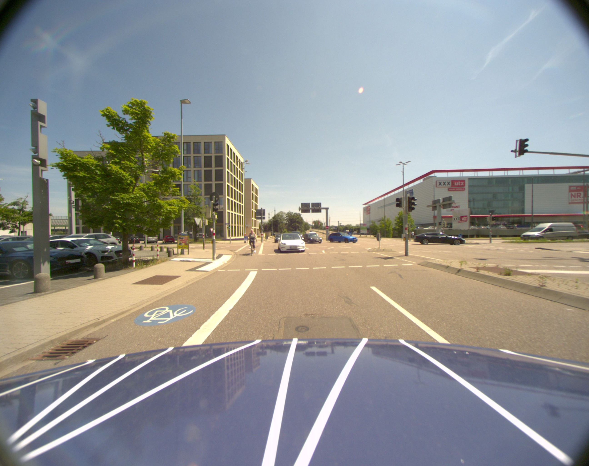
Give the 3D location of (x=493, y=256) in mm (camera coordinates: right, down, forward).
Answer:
(12044, 1261, 12568)

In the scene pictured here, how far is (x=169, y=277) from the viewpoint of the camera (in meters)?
7.56

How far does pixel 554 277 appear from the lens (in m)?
6.71

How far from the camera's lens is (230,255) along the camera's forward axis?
48.6ft

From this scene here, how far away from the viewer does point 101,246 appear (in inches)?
436

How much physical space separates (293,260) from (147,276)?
22.0 ft

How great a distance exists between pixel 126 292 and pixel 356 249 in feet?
49.2

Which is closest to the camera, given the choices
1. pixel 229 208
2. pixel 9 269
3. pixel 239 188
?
pixel 9 269

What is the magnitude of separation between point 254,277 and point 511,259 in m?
13.5

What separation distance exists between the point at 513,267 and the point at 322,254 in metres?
9.04

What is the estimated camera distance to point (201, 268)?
31.0 feet

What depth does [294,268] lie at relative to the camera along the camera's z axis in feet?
29.6

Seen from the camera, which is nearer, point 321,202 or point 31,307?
point 31,307

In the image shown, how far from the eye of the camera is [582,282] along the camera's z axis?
6.03m

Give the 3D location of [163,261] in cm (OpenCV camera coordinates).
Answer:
(-683, 134, 1070)

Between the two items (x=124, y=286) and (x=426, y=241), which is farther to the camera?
(x=426, y=241)

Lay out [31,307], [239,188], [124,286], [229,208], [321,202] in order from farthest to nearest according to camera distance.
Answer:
[239,188], [229,208], [321,202], [124,286], [31,307]

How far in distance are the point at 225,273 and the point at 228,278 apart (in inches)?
43.8

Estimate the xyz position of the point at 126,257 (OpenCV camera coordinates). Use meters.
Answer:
(-7.62, 0.99, 9.31)

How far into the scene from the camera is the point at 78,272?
905 cm

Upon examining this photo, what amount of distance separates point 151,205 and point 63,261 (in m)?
3.62

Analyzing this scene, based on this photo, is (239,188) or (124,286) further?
(239,188)

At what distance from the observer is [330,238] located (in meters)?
30.0
